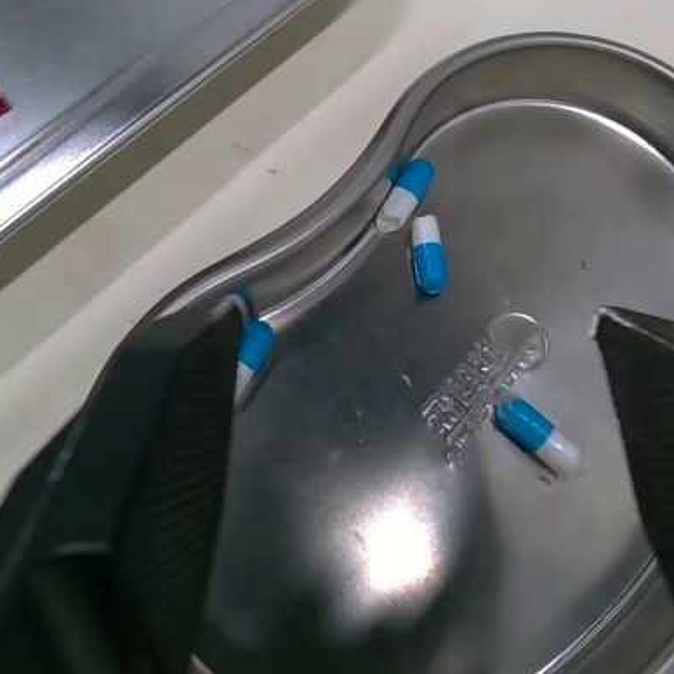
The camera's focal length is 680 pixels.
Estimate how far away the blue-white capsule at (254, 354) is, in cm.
15.2
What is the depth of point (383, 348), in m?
0.158
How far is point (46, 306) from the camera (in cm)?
15.5
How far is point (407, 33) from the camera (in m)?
0.197
